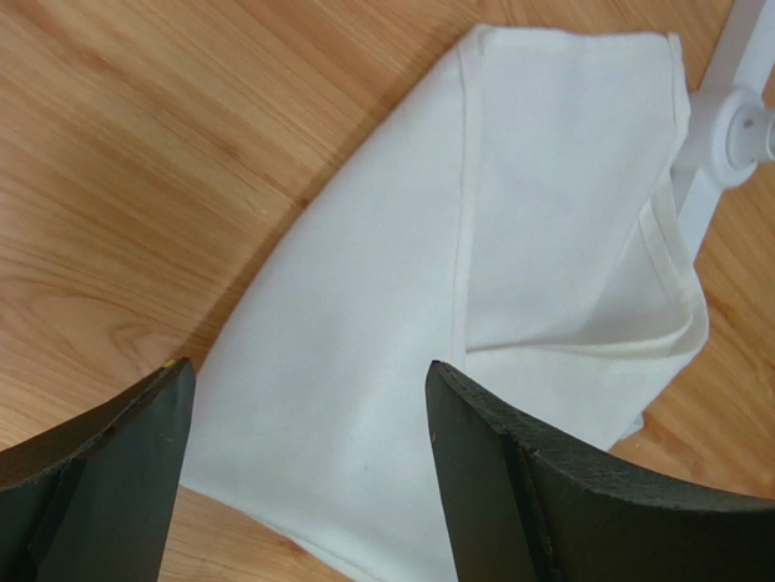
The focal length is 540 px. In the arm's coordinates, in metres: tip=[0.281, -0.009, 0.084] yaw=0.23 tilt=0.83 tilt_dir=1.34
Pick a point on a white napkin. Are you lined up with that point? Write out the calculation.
White napkin: at (483, 252)
Going straight down, the gripper lands at: (237, 328)
Offset right in the picture ~ 0.132 m
Offset up in the picture ~ 0.026 m
Picture right, in the arm's axes = (cos(yaw), sin(yaw)) = (cos(0.23), sin(0.23)) = (0.974, 0.228)
Picture up, in the arm's axes = (-sin(yaw), cos(yaw)) = (-0.228, 0.974)
Move = offset right * picture right + offset up * picture up = 0.132 * (0.974, 0.228) + 0.026 * (-0.228, 0.974) = (0.123, 0.055) m
New position = tip + move = (0.281, -0.009) + (0.123, 0.055) = (0.404, 0.046) m
Distance to move = sqrt(0.123**2 + 0.055**2) = 0.135 m
Lined up (within 0.02 m)? 0.135 >= 0.02, so no
